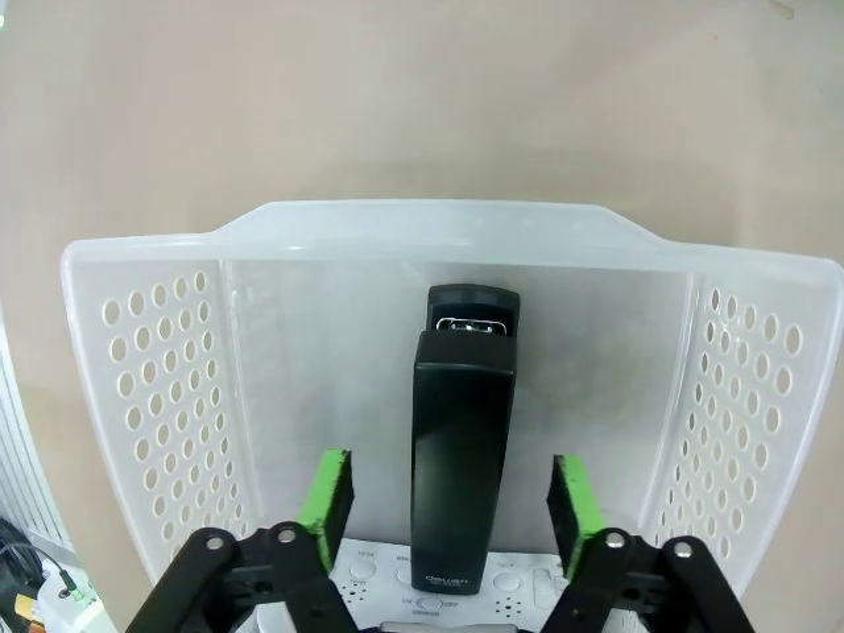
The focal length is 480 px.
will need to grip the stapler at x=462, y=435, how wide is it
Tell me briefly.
Close to 3.0 cm.
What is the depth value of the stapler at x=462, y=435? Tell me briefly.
14.5 cm.
